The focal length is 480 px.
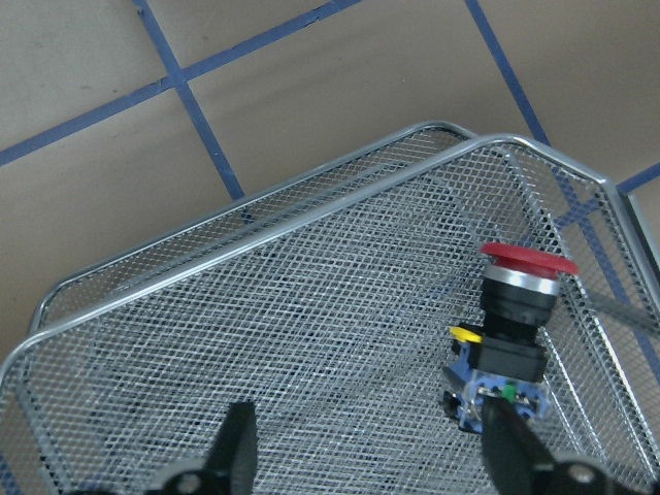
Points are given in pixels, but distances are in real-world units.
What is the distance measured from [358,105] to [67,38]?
22.3 centimetres

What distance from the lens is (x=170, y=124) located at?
0.361 meters

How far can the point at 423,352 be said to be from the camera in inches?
13.59

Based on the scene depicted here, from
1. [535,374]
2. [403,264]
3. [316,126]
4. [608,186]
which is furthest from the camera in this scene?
[316,126]

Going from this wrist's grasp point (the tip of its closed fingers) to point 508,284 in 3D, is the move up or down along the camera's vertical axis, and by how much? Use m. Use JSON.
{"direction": "up", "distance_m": 0.039}

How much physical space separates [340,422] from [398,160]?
0.199 meters

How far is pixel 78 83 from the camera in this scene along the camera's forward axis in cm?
35.6

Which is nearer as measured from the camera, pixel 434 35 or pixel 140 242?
pixel 140 242

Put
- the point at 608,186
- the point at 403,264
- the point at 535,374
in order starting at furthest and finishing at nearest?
the point at 403,264
the point at 535,374
the point at 608,186

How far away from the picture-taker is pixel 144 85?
1.182 ft

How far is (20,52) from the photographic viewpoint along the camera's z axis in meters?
0.353

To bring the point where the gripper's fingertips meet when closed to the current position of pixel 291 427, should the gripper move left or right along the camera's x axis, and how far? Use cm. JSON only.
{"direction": "left", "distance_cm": 4.0}

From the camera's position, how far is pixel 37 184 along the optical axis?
350mm

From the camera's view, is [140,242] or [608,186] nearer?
[608,186]

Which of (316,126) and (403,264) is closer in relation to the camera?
(403,264)

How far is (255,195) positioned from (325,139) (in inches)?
2.73

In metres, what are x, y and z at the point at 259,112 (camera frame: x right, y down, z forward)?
(-0.056, -0.103, 0.367)

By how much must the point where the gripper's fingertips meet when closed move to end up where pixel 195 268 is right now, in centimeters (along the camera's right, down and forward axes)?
(-7.2, -4.8, 5.2)

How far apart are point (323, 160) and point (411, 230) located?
87mm

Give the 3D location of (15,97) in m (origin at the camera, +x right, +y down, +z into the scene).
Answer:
(-0.233, -0.111, 0.351)

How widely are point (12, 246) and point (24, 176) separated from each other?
5.2 centimetres

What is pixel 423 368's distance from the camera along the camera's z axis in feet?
1.130

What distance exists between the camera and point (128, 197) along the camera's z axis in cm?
35.6

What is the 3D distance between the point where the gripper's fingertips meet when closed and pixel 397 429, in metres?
0.196

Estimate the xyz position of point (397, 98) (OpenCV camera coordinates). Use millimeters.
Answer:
(51, -118, 378)

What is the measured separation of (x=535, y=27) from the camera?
1.285 feet

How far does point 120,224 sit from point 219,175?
8.1 cm
